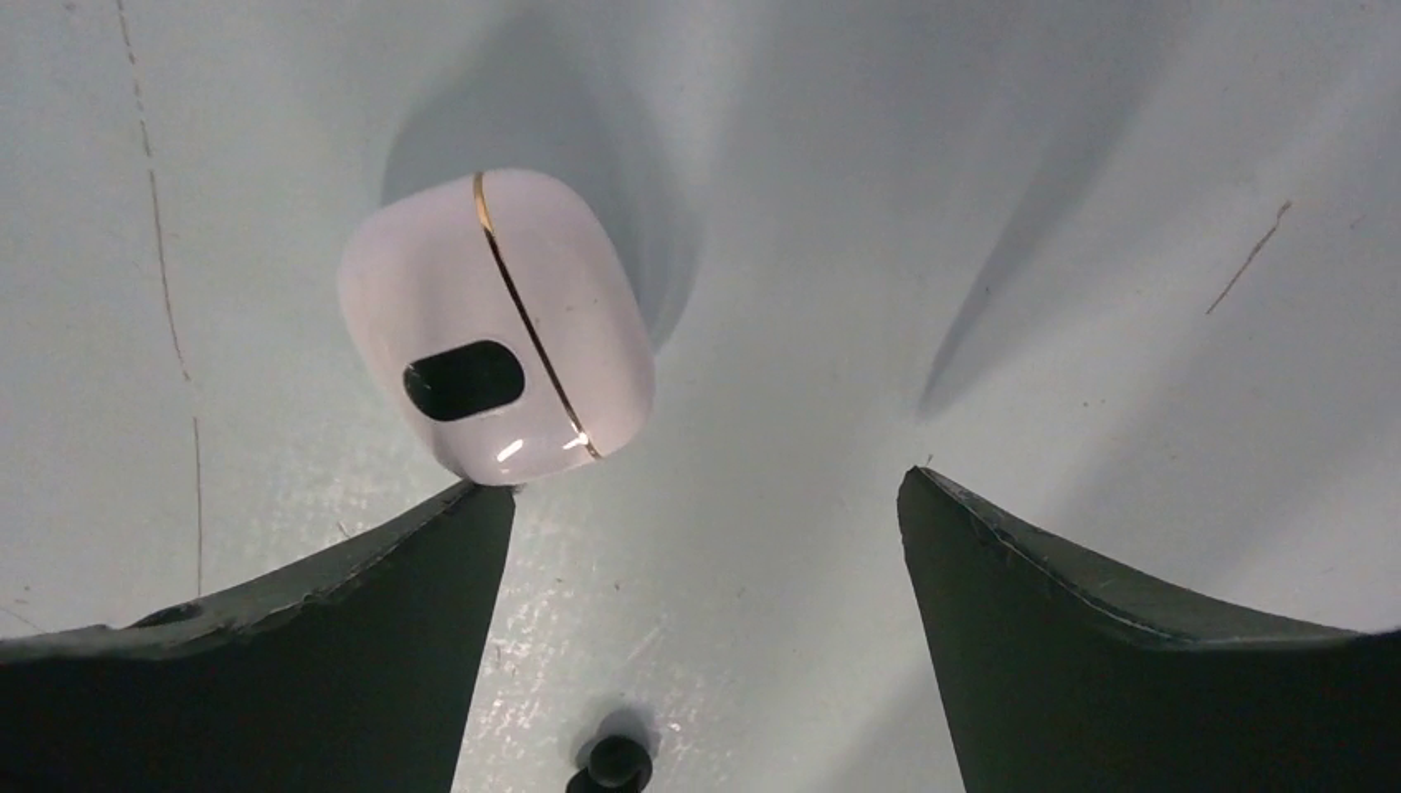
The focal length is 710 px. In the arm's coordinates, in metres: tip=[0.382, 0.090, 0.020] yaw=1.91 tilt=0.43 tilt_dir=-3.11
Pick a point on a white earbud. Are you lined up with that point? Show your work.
White earbud: pixel (493, 318)
Going straight down, the gripper lands at: (699, 461)
Gap right in the image ≈ -0.035 m
Gap up in the image ≈ 0.045 m
Image right, in the arm's axes = (cos(yaw), sin(yaw)) = (cos(1.91), sin(1.91)) = (-0.333, 0.943)
Image up, in the arm's axes = (-sin(yaw), cos(yaw)) = (-0.943, -0.333)
Move = gap right · image right + gap up · image up = -0.035 · (-0.333, 0.943) + 0.045 · (-0.943, -0.333) = (-0.031, -0.048) m
Target = tip + move = (0.382, 0.090) + (-0.031, -0.048) = (0.351, 0.042) m
Distance to move = √((-0.031)² + (-0.048)²) = 0.057 m
Lined up (within 0.02 m)? 0.057 ≥ 0.02, so no
